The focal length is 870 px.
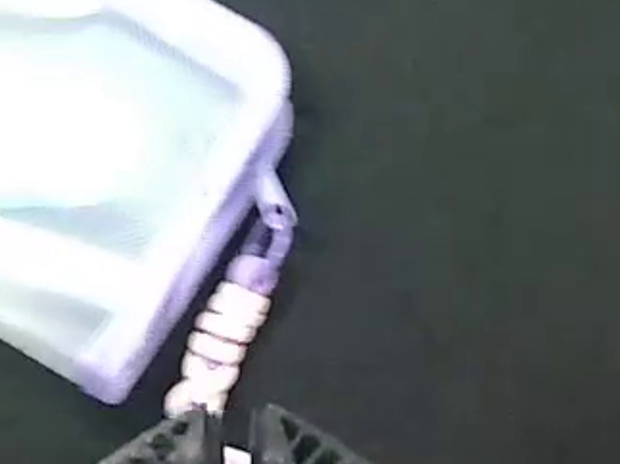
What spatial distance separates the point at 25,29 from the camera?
0.296m

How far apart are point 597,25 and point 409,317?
13.0 centimetres

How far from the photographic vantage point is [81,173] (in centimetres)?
28.4

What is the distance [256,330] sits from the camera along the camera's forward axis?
285 mm

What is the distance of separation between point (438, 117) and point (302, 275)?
75 mm

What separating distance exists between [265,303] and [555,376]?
4.00 inches

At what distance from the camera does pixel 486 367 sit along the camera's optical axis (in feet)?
0.961

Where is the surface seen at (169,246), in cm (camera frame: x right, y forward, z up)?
(-4.4, 27.3, -0.5)

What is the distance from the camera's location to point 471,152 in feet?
1.022

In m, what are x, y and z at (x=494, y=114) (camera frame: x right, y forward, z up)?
(0.065, 0.316, 0.042)

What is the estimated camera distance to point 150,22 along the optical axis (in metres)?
0.296

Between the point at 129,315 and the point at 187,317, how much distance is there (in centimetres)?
2.4

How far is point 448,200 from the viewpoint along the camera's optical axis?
306 mm

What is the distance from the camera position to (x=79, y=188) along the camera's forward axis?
282 mm

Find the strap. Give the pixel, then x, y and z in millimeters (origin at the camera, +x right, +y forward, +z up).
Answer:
(227,324), at (-27, 278, -30)
